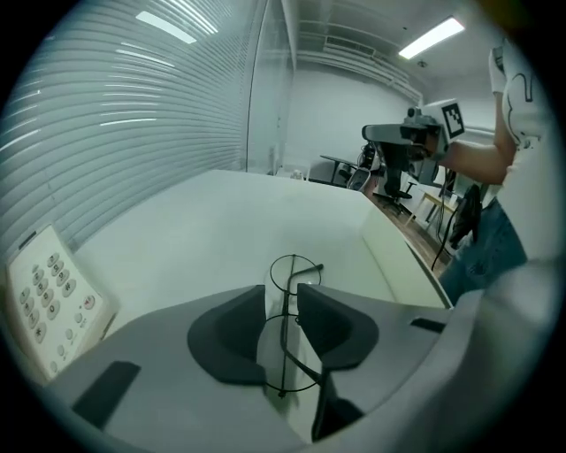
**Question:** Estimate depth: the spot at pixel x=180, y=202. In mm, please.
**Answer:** 236mm

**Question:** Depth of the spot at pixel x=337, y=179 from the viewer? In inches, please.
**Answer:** 119.8in

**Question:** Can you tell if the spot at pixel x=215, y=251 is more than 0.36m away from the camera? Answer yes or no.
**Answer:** no

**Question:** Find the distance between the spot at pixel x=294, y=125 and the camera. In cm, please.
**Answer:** 254.1cm

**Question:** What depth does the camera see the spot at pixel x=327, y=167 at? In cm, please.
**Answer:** 299.5cm

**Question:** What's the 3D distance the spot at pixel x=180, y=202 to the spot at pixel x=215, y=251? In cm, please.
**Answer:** 17.4cm

